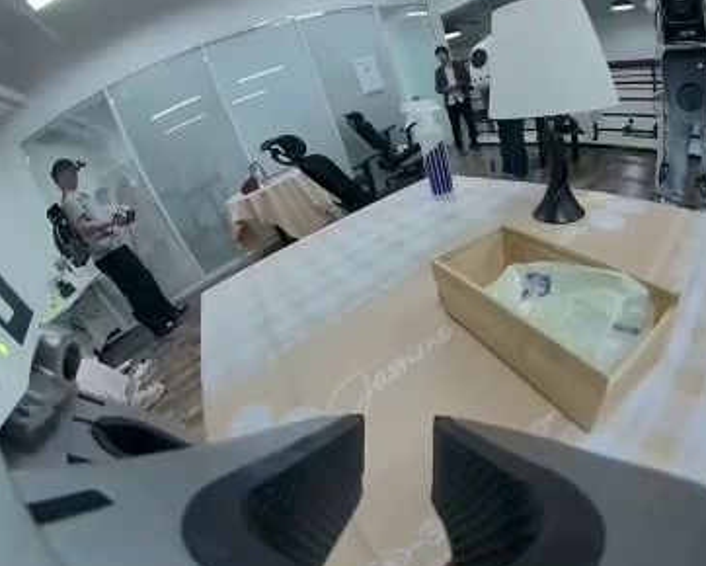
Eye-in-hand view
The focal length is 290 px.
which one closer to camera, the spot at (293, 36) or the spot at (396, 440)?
Looks like the spot at (396, 440).
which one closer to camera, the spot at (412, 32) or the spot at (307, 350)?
Looks like the spot at (307, 350).
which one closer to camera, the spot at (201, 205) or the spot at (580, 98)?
Looks like the spot at (580, 98).
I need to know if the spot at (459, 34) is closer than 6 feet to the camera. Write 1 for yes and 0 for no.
0
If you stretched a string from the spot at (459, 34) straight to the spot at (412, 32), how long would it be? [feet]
That's roughly 3.1 feet.
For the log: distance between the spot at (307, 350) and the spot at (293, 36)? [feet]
About 13.0 feet apart.
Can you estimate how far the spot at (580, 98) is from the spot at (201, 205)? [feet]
My estimate is 11.6 feet.
